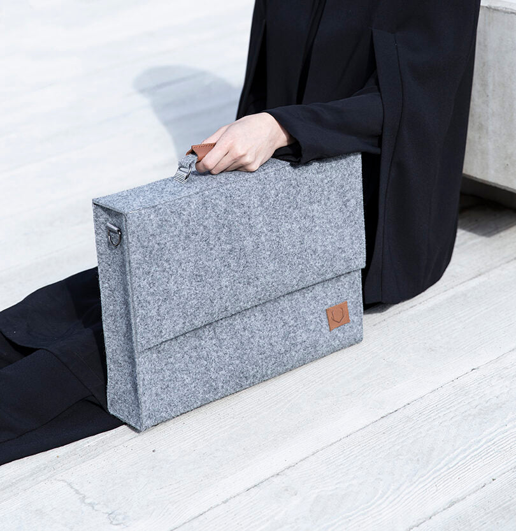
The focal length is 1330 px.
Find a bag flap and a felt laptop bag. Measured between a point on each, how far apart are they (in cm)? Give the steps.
Bag flap: pixel (237, 240), depth ≈ 180.1 cm
Felt laptop bag: pixel (227, 280), depth ≈ 181.3 cm
Difference across the image ≈ 5.6 cm
Depth difference = 181.3 - 180.1 = 1.2 cm
Total distance = √(difference across the image² + depth difference²) = √(5.6² + 1.2²) = 5.7 cm
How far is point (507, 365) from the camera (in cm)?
199.5
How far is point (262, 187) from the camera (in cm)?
180.6
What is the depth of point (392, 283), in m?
2.09
